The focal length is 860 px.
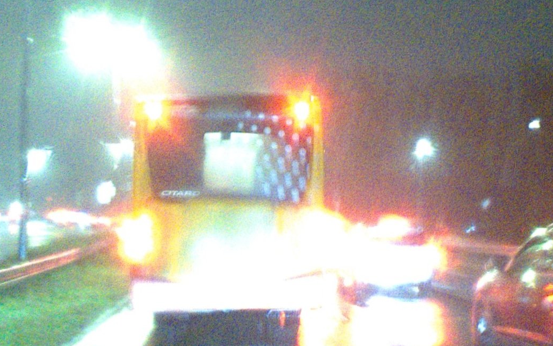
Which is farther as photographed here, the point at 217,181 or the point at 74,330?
the point at 74,330

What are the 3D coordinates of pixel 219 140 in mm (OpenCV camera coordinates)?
(-717, -387, 10750)

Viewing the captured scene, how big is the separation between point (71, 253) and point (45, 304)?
6.19 meters

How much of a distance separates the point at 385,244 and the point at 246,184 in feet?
25.7

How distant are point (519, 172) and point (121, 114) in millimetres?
41498

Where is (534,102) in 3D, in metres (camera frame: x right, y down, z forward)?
(14.60, -3.81, 49.06)

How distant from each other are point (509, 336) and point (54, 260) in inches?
461

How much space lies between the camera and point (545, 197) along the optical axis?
3549 cm

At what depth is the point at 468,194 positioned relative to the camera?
62674 millimetres

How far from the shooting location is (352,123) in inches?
2311

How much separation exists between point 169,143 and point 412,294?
8719mm

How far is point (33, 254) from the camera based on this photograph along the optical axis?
17.8 m

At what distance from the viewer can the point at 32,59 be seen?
52.3 ft

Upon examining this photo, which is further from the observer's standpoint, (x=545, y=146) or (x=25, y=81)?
(x=545, y=146)

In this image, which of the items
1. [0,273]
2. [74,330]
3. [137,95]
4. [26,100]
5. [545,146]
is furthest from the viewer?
[545,146]

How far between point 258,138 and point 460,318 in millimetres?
5118

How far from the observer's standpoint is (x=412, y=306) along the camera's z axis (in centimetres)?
1781

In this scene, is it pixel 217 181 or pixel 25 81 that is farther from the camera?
pixel 25 81

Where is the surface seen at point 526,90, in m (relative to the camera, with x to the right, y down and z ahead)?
(13.82, -4.32, 47.95)

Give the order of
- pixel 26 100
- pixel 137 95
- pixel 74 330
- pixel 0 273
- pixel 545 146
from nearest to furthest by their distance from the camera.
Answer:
pixel 137 95, pixel 74 330, pixel 0 273, pixel 26 100, pixel 545 146

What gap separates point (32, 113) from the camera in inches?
626

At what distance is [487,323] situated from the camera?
9.18m

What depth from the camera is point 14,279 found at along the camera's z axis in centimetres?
1385
